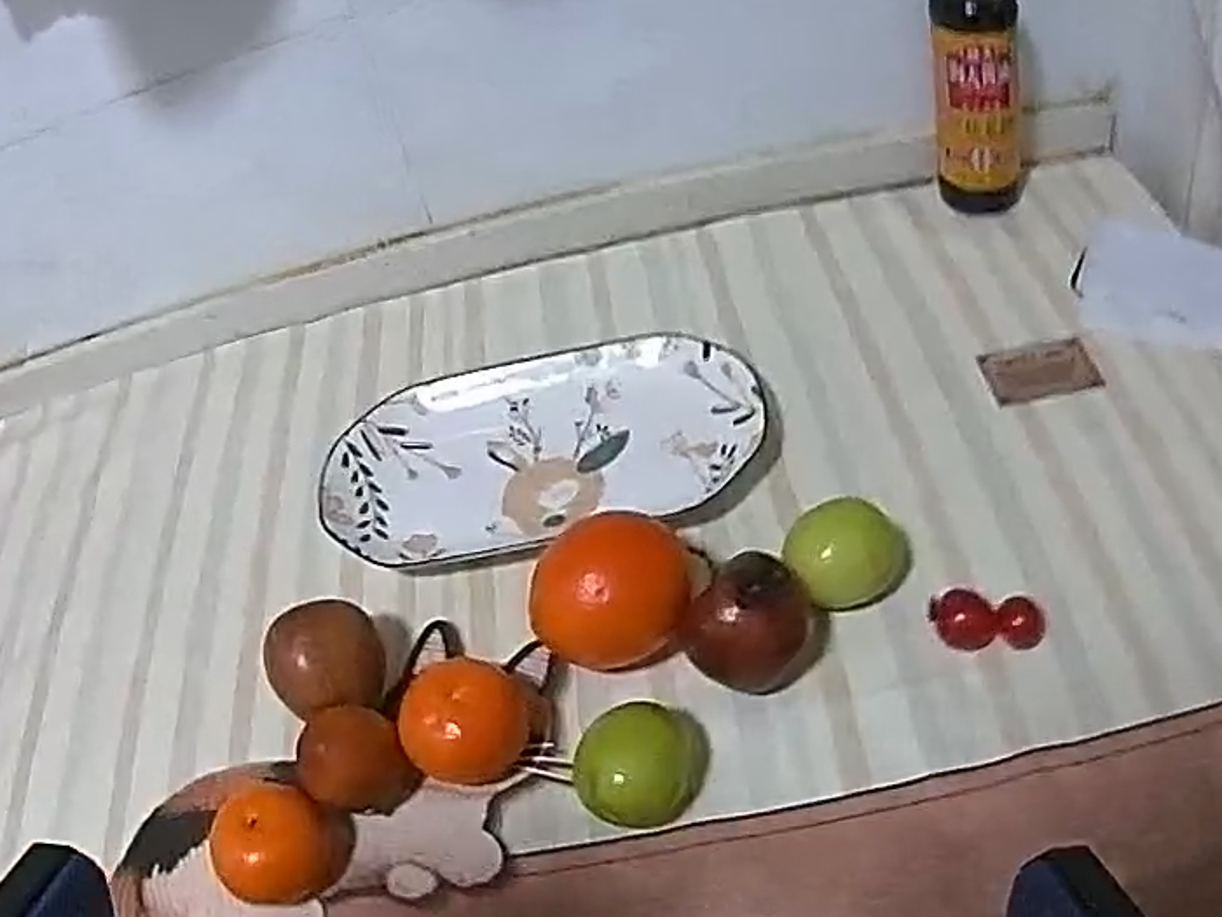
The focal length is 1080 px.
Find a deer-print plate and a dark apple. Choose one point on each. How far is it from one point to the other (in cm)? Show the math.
Deer-print plate: at (463, 465), depth ≈ 67.7 cm
Dark apple: at (755, 622), depth ≈ 50.0 cm
Gap in the image plane ≈ 17.5 cm
Depth gap = 67.7 − 50.0 = 17.7 cm
Total distance = √(gap in the image plane² + depth gap²) = √(17.5² + 17.7²) = 24.9 cm
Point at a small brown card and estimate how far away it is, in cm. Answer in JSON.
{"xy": [1046, 371], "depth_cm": 62.3}
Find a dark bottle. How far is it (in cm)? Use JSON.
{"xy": [978, 14], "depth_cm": 61.3}
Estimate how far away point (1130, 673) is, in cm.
48.8
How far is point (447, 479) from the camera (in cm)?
67.2
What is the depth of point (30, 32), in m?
0.620
